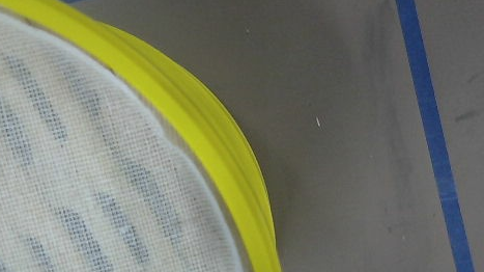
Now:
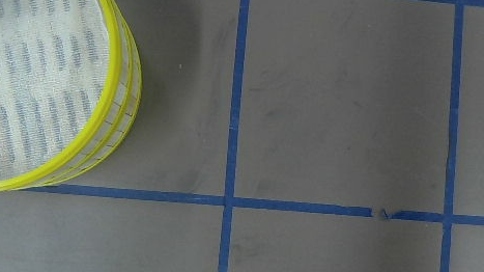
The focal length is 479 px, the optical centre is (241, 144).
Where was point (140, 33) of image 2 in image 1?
[226, 87]
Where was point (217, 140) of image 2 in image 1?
[426, 230]
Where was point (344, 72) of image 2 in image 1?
out of view
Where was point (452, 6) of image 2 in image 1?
out of view
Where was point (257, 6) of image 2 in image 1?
out of view
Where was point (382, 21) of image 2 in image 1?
out of view
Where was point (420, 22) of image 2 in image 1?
out of view
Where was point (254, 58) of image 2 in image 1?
[446, 59]
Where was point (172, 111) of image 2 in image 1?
[331, 206]
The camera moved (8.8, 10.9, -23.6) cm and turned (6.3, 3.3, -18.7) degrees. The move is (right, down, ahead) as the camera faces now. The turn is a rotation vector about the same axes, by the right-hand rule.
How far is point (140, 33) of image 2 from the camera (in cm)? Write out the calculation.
In image 1: (226, 87)
Lens distortion: small
Without the rotation = (226, 87) rotated by (-6.3, -3.3, 18.7) degrees = (209, 133)
Parallax in y = 133 - 33 = 100 px
Pixels from centre = 133 - 144 = -11 px
Depth = (focal length * move down - pixels from centre * move ahead) / parallax = (479 * 10.9 - (-11) * (-23.6)) / 100 = (5221.1 - 259.6) / 100 = 4961.5 / 100 = 49.6 cm
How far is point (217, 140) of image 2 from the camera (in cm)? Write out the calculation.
In image 1: (426, 230)
Lens distortion: small
Without the rotation = (426, 230) rotated by (-6.3, -3.3, 18.7) degrees = (355, 334)
Parallax in y = 334 - 140 = 194 px
Pixels from centre = 334 - 144 = 190 px
Depth = (focal length * move down - pixels from centre * move ahead) / parallax = (479 * 10.9 - 190 * (-23.6)) / 194 = (5221.1 - (-4484)) / 194 = 9705.1 / 194 = 50.0 cm
